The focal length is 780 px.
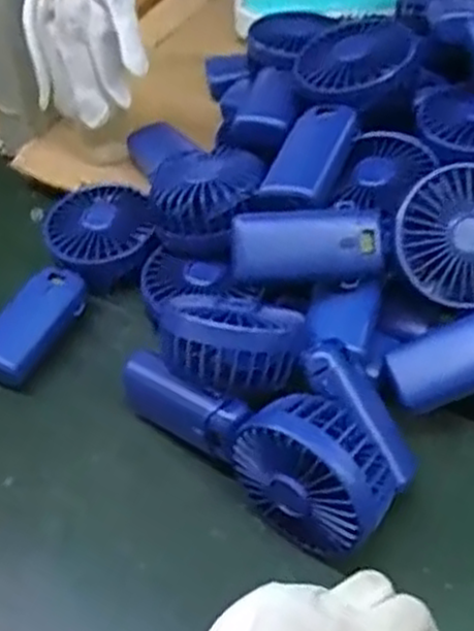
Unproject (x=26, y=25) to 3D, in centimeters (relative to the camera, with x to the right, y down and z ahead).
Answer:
(-15.7, -21.6, 58.3)

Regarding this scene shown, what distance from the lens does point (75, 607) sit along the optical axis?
446 mm

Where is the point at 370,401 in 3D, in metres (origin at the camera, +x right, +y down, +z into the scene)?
(0.077, 0.050, 0.449)

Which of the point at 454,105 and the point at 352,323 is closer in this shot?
the point at 352,323

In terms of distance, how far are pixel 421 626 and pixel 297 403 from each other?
125 millimetres

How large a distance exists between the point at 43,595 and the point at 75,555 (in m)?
0.030

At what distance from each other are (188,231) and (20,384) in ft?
0.507

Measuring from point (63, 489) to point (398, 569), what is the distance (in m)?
0.210

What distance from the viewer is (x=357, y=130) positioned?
555mm

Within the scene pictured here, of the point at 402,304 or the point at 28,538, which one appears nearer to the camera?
the point at 28,538

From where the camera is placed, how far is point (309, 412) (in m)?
0.405

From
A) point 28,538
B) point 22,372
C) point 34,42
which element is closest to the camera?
point 28,538

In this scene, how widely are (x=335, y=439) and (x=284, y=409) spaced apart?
0.108ft

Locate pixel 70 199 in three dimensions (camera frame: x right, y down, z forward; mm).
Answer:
(-129, -90, 600)

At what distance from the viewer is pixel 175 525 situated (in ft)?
1.567

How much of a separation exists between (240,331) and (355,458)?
0.094 m

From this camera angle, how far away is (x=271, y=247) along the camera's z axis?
0.477 m

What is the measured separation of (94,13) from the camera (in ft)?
1.876

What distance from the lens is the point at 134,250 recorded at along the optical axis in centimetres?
57.1

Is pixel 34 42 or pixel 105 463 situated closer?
pixel 105 463

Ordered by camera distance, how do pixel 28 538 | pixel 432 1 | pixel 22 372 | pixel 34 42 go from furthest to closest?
pixel 432 1 > pixel 34 42 > pixel 22 372 > pixel 28 538

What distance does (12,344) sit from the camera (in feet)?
1.712

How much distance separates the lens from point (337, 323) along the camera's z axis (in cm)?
48.5
